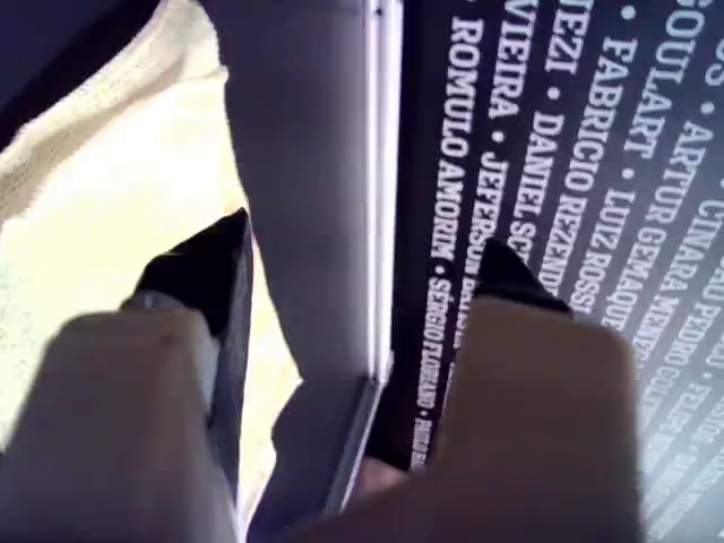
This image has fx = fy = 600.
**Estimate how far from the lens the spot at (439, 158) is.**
63.6 centimeters

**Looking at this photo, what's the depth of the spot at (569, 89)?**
54.0 centimeters

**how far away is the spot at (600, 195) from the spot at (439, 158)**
16.8 centimeters

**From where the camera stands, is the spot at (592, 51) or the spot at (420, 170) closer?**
the spot at (592, 51)

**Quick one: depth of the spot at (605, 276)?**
68.5 centimeters

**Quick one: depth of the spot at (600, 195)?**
60.9 centimeters

